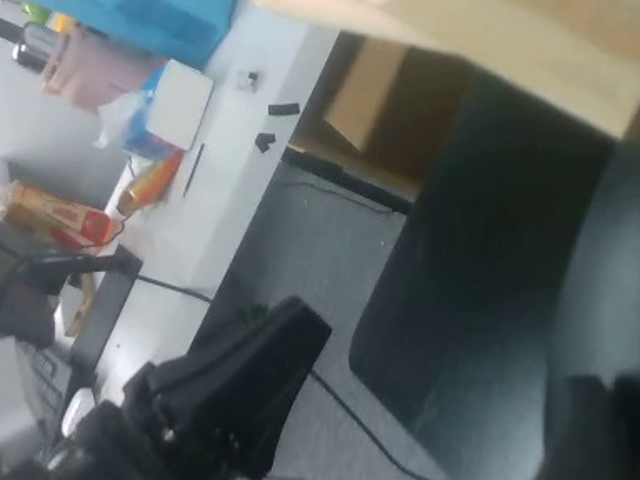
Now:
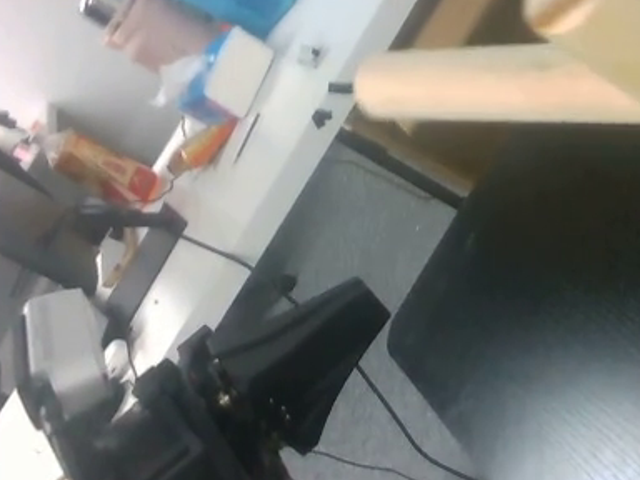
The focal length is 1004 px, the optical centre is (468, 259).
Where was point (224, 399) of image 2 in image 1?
[168, 434]
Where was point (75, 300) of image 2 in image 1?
[8, 350]
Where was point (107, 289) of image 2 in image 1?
[69, 338]
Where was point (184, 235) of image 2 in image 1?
[140, 275]
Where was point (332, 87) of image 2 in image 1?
[272, 110]
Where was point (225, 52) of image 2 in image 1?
[163, 86]
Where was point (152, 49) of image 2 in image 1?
[89, 90]
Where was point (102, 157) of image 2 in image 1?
[51, 205]
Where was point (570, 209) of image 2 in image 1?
[516, 206]
